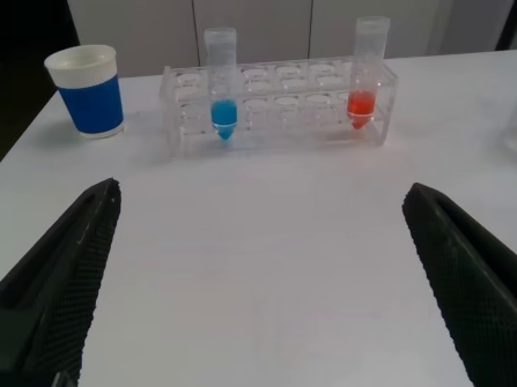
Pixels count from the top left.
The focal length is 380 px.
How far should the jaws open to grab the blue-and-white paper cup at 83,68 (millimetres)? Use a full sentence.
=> The real width of the blue-and-white paper cup at 83,68 is roughly 64 millimetres.
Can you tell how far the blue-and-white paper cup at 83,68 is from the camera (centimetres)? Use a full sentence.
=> The blue-and-white paper cup at 83,68 sits 39.3 centimetres from the camera.
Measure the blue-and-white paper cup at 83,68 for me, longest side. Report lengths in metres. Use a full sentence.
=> At full length, the blue-and-white paper cup at 83,68 measures close to 0.106 metres.
